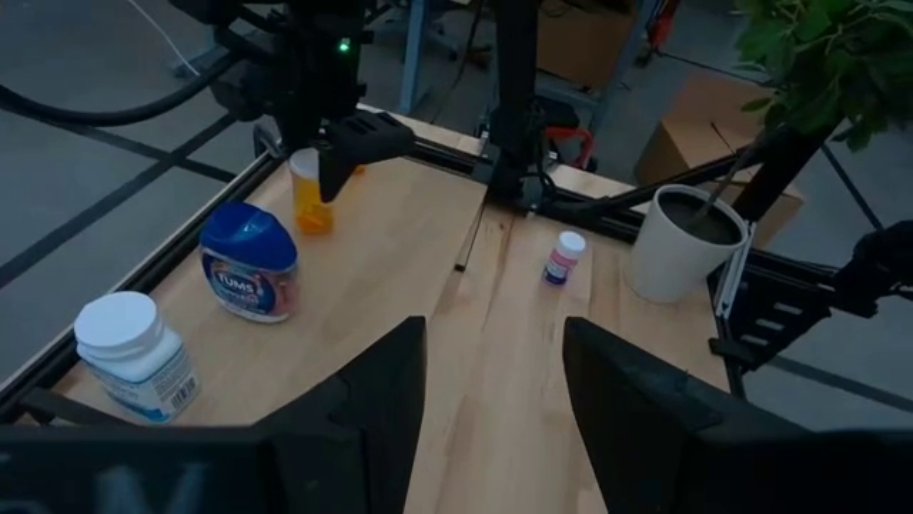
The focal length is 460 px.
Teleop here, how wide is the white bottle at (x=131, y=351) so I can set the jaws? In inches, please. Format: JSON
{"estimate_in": 1.9}
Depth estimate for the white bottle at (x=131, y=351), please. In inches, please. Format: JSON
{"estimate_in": 10.1}
